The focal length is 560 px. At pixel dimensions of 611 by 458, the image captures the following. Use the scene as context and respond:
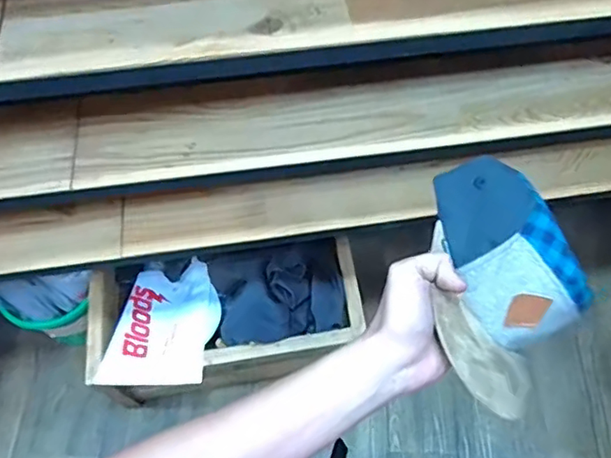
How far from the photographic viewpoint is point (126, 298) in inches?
56.38

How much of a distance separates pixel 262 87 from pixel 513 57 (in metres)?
0.433

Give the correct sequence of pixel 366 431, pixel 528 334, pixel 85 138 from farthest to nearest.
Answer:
pixel 366 431, pixel 85 138, pixel 528 334

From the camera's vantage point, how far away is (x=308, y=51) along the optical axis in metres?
0.673

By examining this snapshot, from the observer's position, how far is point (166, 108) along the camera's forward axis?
0.923 m

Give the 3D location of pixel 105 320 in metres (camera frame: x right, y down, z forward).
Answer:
(-0.471, 0.218, 1.357)

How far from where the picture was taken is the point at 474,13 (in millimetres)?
683

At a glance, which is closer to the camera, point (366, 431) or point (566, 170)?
point (566, 170)

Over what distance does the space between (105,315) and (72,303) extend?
81 millimetres

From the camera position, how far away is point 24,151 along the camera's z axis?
0.884 meters

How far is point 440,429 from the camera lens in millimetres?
1468

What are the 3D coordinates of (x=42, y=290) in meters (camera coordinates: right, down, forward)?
(-0.601, 0.142, 1.322)

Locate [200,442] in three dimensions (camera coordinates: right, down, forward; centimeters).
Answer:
(-7.2, 14.9, 39.5)

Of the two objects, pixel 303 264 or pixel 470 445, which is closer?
pixel 303 264

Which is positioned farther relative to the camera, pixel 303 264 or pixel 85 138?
pixel 303 264

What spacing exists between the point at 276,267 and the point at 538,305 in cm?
87.9

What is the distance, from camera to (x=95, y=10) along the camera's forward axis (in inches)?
27.45

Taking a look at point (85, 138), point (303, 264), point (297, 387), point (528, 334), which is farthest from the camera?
point (303, 264)

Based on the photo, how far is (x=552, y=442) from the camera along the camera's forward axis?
1.383 meters

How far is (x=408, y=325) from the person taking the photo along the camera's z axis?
1.323 ft

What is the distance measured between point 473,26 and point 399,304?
1.418 ft

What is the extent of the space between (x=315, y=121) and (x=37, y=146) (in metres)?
0.432

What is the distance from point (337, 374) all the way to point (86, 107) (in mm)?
702
